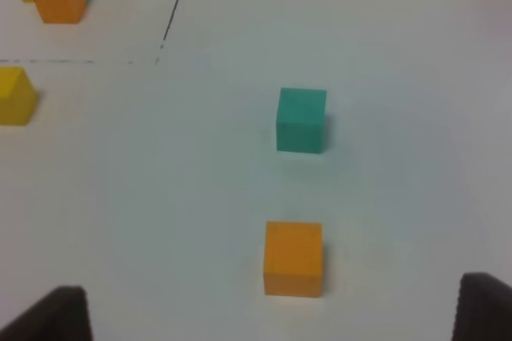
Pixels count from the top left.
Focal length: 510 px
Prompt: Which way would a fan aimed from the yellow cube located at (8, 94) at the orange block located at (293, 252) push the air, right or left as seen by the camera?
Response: right

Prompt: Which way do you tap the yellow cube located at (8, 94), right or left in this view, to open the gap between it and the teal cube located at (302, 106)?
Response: left

